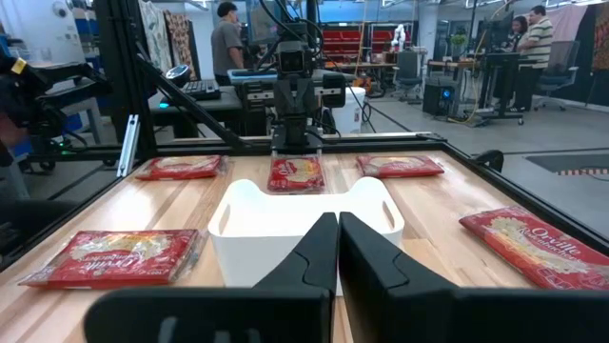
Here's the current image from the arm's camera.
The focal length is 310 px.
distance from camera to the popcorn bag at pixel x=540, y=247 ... 0.37 meters
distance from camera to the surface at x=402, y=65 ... 4.96 meters
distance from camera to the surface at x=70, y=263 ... 0.35 meters
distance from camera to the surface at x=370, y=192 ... 0.40 meters
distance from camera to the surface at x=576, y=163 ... 3.00 meters
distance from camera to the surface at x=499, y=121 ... 4.59 meters
